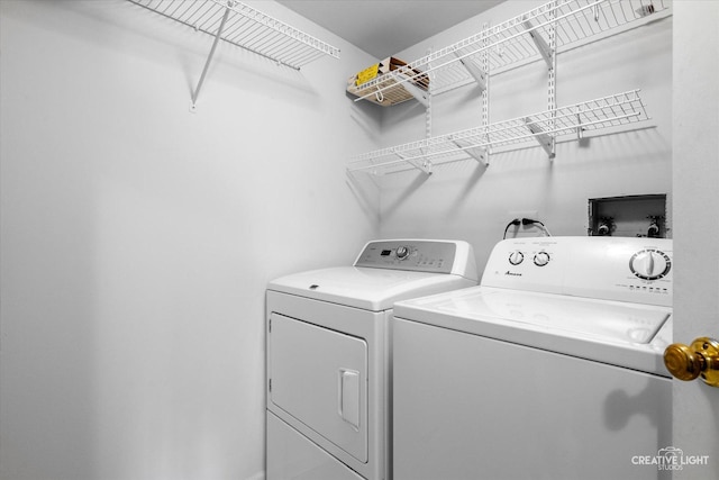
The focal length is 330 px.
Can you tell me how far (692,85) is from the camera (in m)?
0.55

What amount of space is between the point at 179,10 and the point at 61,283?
1167 mm

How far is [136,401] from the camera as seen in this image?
1311 millimetres

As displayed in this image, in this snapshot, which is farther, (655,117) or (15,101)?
(655,117)

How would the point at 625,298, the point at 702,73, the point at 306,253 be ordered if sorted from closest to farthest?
the point at 702,73 → the point at 625,298 → the point at 306,253

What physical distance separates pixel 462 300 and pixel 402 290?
0.21m

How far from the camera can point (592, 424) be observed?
0.67 meters

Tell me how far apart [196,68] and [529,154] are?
159cm

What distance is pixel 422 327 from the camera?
0.99m

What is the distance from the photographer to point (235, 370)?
158 cm

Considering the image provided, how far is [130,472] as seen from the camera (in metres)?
1.29

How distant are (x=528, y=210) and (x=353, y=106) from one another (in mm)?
1238

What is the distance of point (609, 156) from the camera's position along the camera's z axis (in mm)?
1388

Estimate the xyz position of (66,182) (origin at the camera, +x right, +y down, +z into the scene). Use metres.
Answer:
(-1.02, -0.20, 1.17)

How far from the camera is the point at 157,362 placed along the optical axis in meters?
1.37

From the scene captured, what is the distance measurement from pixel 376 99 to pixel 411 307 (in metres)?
1.56

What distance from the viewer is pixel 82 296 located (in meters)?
1.19

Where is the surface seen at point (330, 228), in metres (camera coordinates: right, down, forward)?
(-0.17, -0.07, 2.01)

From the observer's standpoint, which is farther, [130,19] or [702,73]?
[130,19]

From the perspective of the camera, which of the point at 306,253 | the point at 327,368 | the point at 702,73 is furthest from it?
the point at 306,253

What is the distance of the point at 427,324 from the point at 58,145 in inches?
54.1

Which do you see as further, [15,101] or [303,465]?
[303,465]

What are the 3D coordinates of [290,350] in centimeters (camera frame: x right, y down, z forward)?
(-31, 49, 148)
